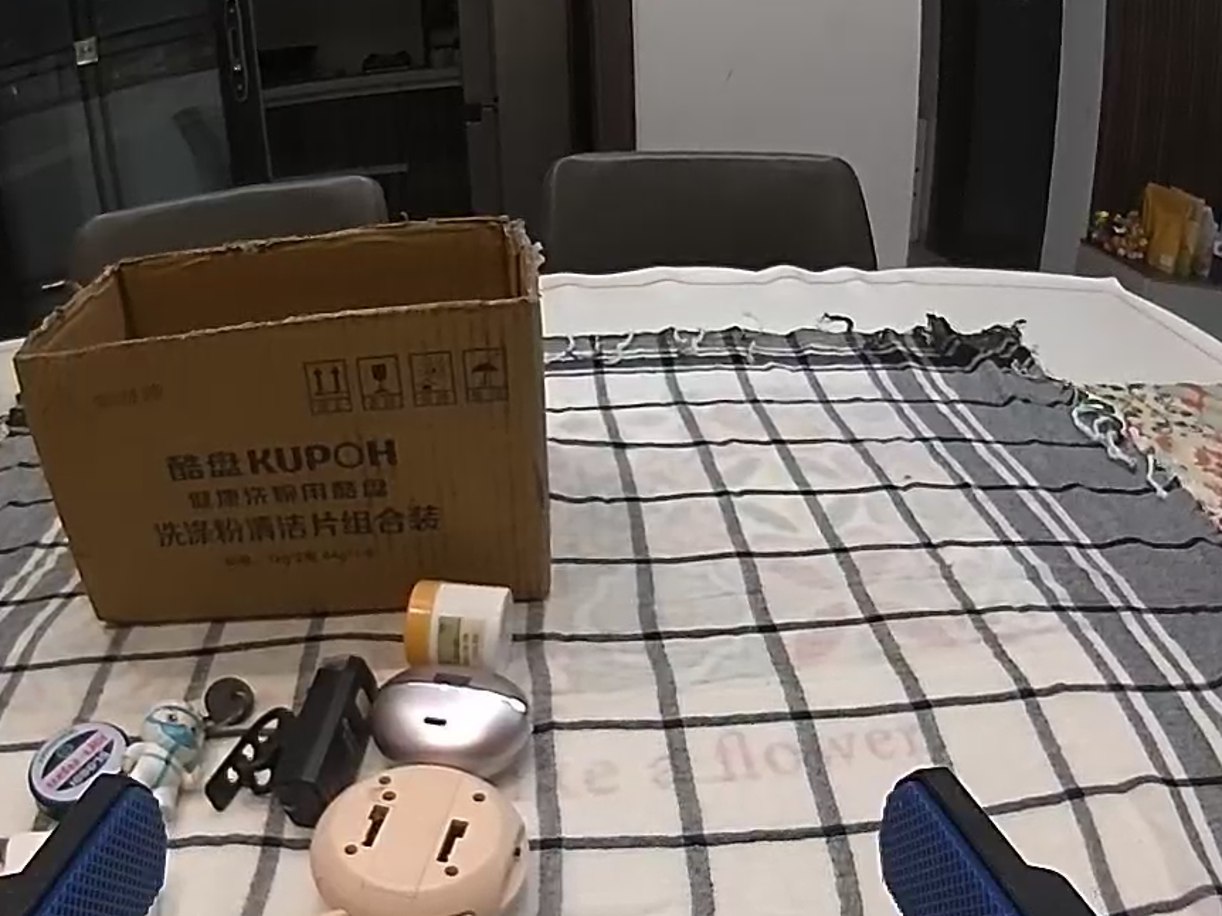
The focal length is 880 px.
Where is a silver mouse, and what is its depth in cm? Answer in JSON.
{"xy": [451, 723], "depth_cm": 31.5}
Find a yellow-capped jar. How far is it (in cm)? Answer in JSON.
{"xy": [458, 624], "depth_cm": 35.2}
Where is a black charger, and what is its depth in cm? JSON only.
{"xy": [326, 738], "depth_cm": 31.1}
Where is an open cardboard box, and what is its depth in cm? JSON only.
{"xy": [309, 440], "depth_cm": 35.8}
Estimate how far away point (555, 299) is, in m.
0.783
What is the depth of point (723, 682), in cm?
36.1
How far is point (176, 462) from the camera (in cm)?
36.1
